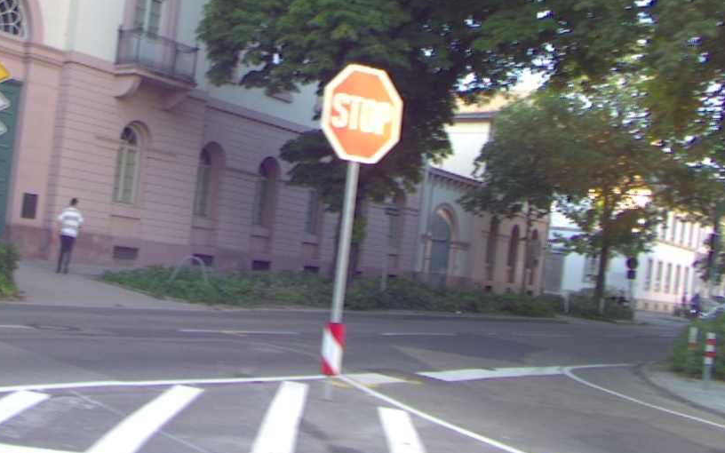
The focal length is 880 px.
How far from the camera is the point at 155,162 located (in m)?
25.4

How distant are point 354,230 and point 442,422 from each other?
52.6ft

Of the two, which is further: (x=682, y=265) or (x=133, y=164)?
(x=682, y=265)

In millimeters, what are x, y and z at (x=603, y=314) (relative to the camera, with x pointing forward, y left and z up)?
(42059, -10410, -3803)

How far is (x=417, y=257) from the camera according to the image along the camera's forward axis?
40315mm

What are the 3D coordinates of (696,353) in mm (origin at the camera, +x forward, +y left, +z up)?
(17303, -5821, -2205)

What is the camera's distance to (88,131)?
75.9ft

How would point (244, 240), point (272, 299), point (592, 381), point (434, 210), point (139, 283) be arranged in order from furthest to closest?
point (434, 210) > point (244, 240) > point (272, 299) > point (139, 283) > point (592, 381)

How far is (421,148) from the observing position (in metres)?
24.5

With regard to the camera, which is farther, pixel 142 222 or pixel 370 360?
pixel 142 222

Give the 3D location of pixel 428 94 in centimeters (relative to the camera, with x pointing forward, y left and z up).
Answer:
(2300, -158, 322)

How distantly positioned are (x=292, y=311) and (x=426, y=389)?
10.5 metres

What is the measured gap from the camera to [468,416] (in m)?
9.41

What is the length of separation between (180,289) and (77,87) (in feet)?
22.5

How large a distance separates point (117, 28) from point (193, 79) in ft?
8.87

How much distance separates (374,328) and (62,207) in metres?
9.16

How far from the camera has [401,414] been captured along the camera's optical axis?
8717 millimetres

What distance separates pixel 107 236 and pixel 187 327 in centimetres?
1100

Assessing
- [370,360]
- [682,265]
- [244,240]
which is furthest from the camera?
[682,265]

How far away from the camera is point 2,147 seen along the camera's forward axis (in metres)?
21.6

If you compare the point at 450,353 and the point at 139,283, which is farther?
the point at 139,283

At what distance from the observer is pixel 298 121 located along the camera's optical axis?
32.2 meters

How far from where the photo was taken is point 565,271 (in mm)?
70002
